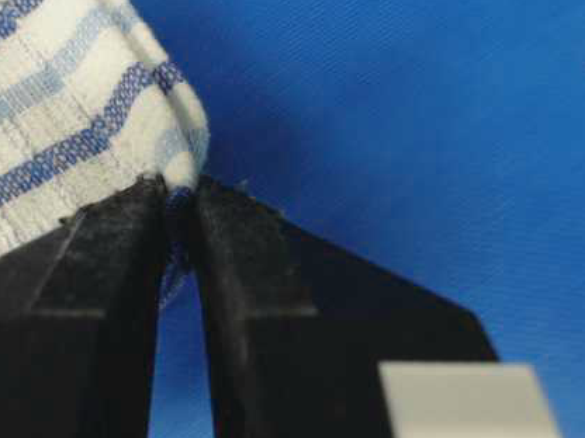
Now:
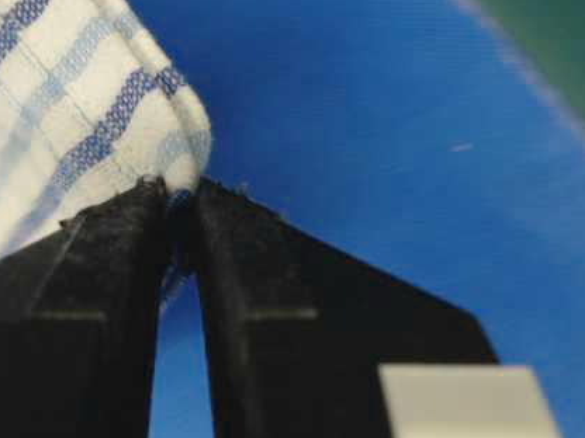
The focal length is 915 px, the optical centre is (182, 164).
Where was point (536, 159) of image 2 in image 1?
out of view
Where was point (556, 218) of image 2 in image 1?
out of view
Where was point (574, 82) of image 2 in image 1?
out of view
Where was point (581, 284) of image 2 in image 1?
out of view
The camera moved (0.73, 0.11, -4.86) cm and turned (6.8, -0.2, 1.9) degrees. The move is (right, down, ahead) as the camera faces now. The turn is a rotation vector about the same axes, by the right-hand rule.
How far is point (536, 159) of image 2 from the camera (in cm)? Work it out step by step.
Same point in image 1: out of view, so can't triangulate
Depth ≈ 24.6 cm
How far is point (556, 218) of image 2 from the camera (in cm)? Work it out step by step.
Same point in image 1: out of view, so can't triangulate
Depth ≈ 24.2 cm
